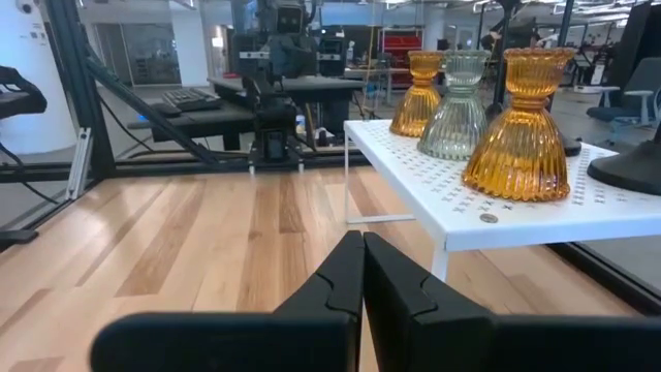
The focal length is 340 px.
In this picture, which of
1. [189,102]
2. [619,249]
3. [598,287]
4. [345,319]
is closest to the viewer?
[345,319]

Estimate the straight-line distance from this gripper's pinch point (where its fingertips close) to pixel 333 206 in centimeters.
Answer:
45.9

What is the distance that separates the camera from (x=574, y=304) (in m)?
0.35

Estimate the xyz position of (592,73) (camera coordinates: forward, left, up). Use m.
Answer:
(4.522, -3.516, 1.537)

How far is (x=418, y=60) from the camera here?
37.2cm

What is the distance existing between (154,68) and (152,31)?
0.37m

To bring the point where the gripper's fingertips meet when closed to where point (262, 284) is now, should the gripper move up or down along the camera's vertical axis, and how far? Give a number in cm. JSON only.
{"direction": "down", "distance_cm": 8.9}

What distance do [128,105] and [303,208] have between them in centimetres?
42.2

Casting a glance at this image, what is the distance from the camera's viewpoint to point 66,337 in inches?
11.97

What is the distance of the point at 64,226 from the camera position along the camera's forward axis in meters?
0.50

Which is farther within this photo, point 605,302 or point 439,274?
point 605,302

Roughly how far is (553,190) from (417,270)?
18.0 centimetres

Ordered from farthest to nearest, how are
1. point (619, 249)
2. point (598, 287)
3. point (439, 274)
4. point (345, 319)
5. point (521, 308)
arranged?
1. point (619, 249)
2. point (598, 287)
3. point (521, 308)
4. point (439, 274)
5. point (345, 319)

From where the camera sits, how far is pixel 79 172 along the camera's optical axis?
0.61 metres

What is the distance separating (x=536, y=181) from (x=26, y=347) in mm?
428

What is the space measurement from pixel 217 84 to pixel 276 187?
2.789ft

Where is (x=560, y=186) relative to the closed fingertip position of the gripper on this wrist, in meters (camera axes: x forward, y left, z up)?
(0.104, -0.135, 0.019)

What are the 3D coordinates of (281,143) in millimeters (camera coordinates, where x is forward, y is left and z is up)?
(740, 110, 98)

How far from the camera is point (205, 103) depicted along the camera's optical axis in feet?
3.58

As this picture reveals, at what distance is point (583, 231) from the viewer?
0.19m

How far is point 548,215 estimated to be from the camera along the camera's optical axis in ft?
0.64

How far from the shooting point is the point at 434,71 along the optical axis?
36.9 cm

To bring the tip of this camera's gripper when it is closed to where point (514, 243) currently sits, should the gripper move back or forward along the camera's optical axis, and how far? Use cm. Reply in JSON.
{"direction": "forward", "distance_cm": 7.5}

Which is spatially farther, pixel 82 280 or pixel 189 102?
pixel 189 102

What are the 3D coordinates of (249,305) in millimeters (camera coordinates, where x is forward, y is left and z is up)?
(346, 84, -120)

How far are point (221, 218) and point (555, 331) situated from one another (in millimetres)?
529

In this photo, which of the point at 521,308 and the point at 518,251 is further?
the point at 518,251
